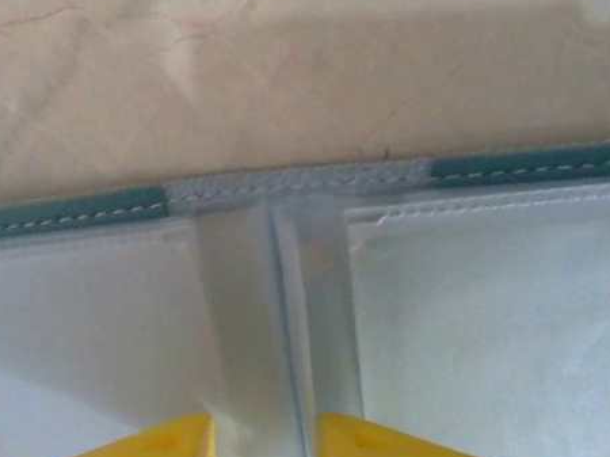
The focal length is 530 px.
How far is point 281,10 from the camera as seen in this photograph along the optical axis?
0.079 m

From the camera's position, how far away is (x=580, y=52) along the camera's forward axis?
7.8 cm

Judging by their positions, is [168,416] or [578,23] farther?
[168,416]

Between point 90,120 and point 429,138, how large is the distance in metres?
0.055

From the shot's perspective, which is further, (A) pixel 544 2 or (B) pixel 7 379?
(B) pixel 7 379

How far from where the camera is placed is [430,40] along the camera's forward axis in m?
0.079

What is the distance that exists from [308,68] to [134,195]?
36 millimetres

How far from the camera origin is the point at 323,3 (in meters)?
0.078

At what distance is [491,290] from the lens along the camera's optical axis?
90 millimetres

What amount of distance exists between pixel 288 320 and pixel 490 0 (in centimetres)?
5.9

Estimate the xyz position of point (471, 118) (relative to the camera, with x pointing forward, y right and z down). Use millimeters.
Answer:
(82, 25, -16)

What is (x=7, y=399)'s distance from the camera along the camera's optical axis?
0.346 ft

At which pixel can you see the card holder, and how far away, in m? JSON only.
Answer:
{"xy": [11, 213], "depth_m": 0.093}

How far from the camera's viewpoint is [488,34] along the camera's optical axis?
0.078 metres

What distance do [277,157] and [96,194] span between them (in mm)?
32

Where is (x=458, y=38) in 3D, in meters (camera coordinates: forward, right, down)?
(0.078, 0.022, -0.027)

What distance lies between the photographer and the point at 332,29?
79mm
